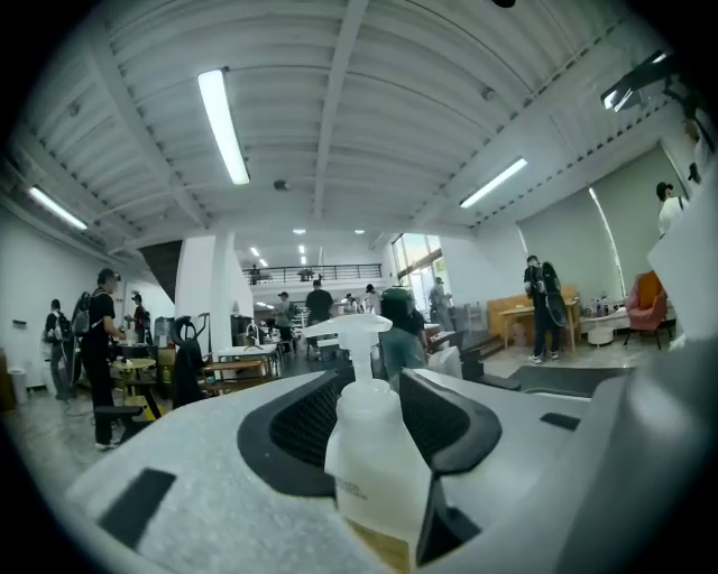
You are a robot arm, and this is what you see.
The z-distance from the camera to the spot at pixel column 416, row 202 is 2.78 m.
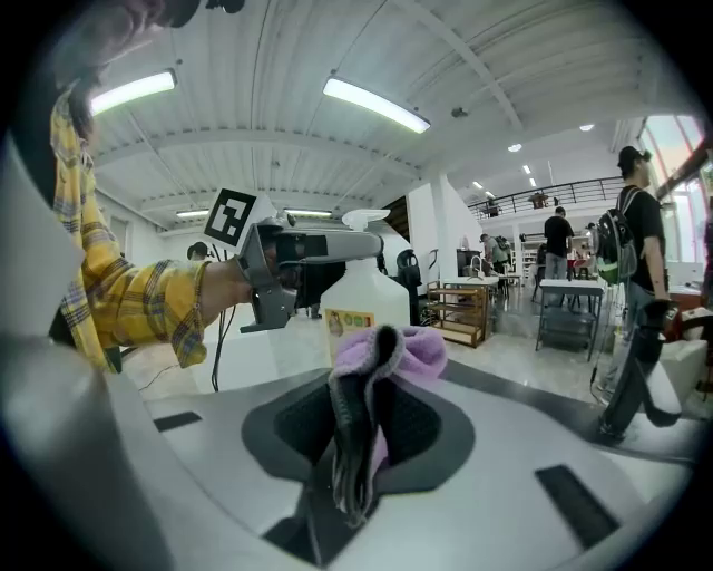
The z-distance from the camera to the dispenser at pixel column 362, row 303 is 0.17 m.
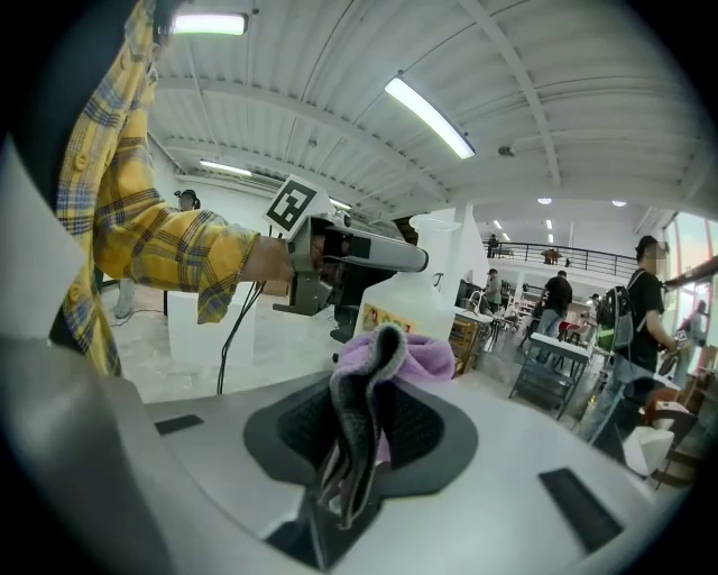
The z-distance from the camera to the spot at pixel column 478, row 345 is 2.01 m.
